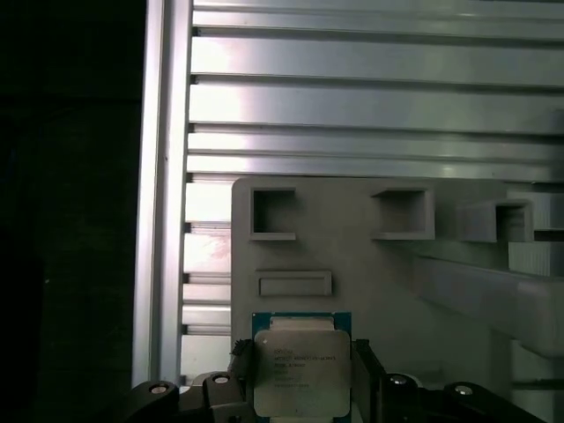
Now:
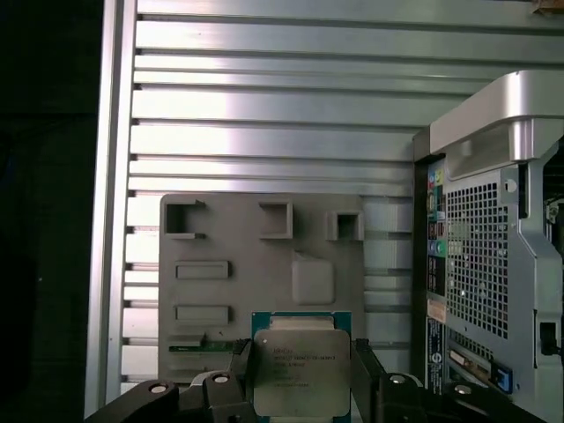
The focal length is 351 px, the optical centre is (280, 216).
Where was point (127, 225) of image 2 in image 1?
[185, 220]
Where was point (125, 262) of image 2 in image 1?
[183, 271]
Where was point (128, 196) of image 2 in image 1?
[186, 181]
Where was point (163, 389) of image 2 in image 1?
on the gripper
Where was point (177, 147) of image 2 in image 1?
[252, 116]
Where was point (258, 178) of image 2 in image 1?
[361, 157]
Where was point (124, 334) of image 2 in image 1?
[182, 371]
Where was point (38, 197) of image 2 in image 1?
[45, 194]
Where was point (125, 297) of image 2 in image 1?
[183, 320]
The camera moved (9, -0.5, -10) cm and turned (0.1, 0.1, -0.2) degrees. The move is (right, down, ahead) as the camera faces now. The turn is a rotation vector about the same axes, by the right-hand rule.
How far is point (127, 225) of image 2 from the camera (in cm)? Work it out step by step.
Match in image 1: (185, 220)
Lens distortion: small
Without the rotation = (185, 220) rotated by (-0.1, -0.1, 0.2) degrees = (184, 220)
Parallax in x = 184 − 127 = 57 px
Pixels from centre = 184 − 280 = -96 px
Depth = (focal length × move right − pixels from centre × move ahead) / parallax = (351 × 9 − (-96) × (-10)) / 57 = (3159 − 960) / 57 = 2199 / 57 = 38.6 cm
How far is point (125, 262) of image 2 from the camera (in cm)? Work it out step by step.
Match in image 1: (183, 271)
Lens distortion: small
Without the rotation = (183, 271) rotated by (-0.1, -0.1, 0.2) degrees = (182, 271)
Parallax in x = 182 − 125 = 57 px
Pixels from centre = 182 − 280 = -98 px
Depth = (focal length × move right − pixels from centre × move ahead) / parallax = (351 × 9 − (-98) × (-10)) / 57 = (3159 − 980) / 57 = 2179 / 57 = 38.2 cm
